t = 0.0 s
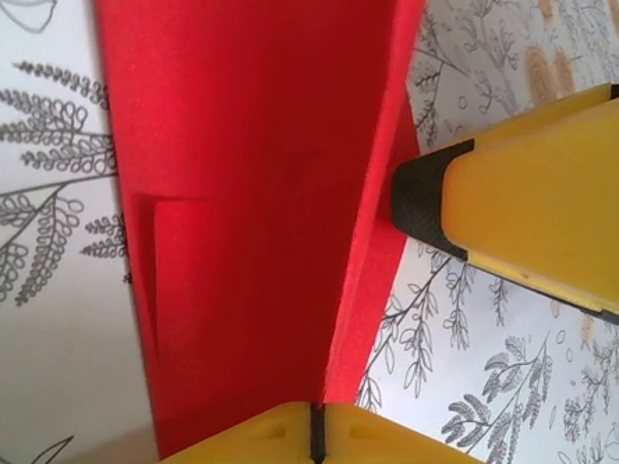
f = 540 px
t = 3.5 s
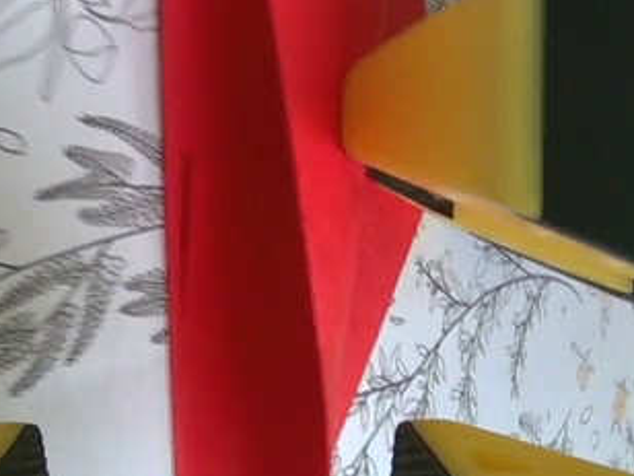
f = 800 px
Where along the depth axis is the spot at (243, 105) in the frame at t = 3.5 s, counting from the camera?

13.8 cm

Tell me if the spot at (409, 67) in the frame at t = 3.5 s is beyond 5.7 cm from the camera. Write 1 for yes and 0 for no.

1

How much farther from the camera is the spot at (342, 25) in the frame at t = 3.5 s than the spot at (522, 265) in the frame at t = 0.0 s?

5.0 cm

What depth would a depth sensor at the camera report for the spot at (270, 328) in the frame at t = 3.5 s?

13.9 cm

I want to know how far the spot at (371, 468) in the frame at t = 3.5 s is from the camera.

17.3 cm

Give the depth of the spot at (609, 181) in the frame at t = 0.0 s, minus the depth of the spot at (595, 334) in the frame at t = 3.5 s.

-21.0 cm

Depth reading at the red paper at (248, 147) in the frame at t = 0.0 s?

10.1 cm

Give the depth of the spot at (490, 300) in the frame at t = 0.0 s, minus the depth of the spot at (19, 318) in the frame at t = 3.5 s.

7.7 cm

